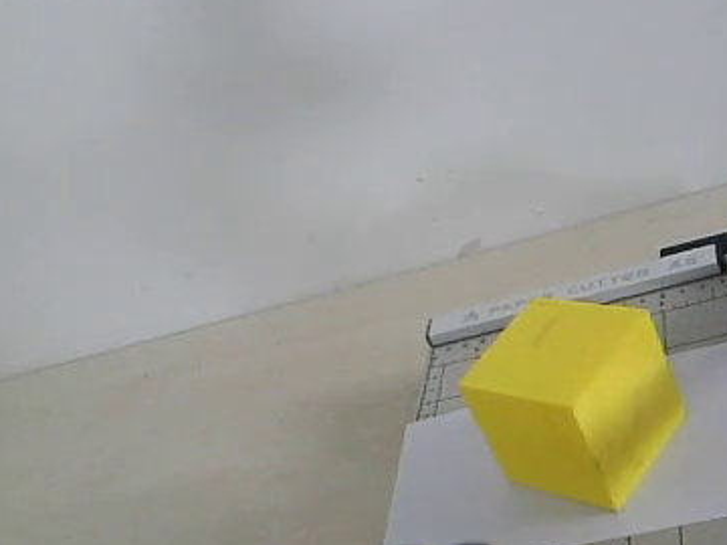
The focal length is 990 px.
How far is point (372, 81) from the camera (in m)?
0.635
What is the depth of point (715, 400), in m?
0.434
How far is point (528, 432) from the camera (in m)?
0.408
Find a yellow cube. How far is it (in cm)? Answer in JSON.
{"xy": [576, 404], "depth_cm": 37.6}
